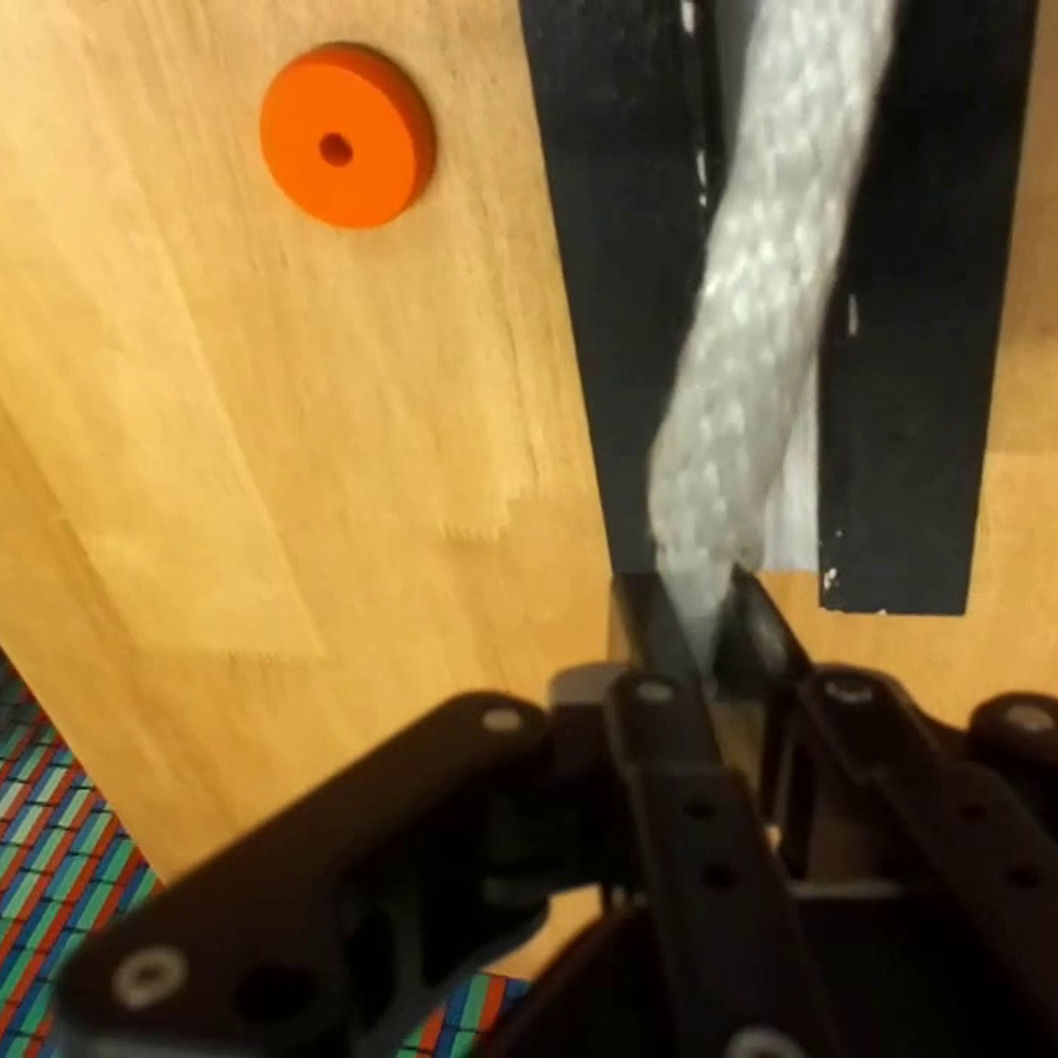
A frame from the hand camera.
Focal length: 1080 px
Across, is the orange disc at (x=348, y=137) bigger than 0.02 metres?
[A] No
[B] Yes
B
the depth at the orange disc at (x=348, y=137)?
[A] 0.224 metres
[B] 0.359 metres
A
